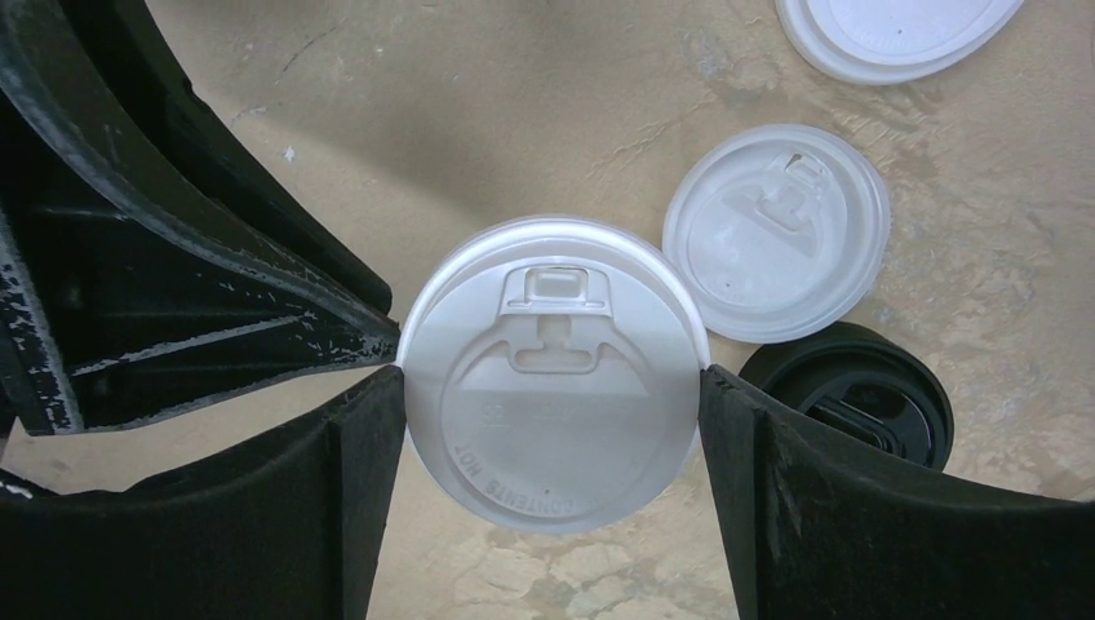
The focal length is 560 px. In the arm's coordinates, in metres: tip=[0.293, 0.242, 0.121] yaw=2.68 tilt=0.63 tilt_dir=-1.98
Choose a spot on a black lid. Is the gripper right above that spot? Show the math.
Black lid: at (842, 375)
Spot straight below the gripper: (551, 376)
Gap right in the picture ≈ 0.114 m
Gap up in the picture ≈ -0.027 m
Picture right, in the arm's axes = (cos(yaw), sin(yaw)) = (cos(2.68), sin(2.68)) = (-0.895, 0.445)
Picture up, in the arm's axes = (-sin(yaw), cos(yaw)) = (-0.445, -0.895)
Move = gap right × picture right + gap up × picture up = 0.114 × (-0.895, 0.445) + (-0.027) × (-0.445, -0.895) = (-0.090, 0.075) m
Goal = tip + move = (0.293, 0.242) + (-0.090, 0.075) = (0.203, 0.317) m
Distance to move = √((-0.090)² + 0.075²) = 0.117 m
Lined up (within 0.02 m)? 0.117 ≥ 0.02, so no
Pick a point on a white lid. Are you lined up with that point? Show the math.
White lid: at (777, 218)
Spot straight below the gripper: (551, 376)
Gap right in the picture ≈ 0.092 m
Gap up in the picture ≈ 0.032 m
Picture right, in the arm's axes = (cos(yaw), sin(yaw)) = (cos(2.68), sin(2.68)) = (-0.895, 0.445)
Picture up, in the arm's axes = (-sin(yaw), cos(yaw)) = (-0.445, -0.895)
Move = gap right × picture right + gap up × picture up = 0.092 × (-0.895, 0.445) + 0.032 × (-0.445, -0.895) = (-0.097, 0.012) m
Goal = tip + move = (0.293, 0.242) + (-0.097, 0.012) = (0.196, 0.254) m
Distance to move = √((-0.097)² + 0.012²) = 0.098 m
Lined up (within 0.02 m)? 0.098 ≥ 0.02, so no
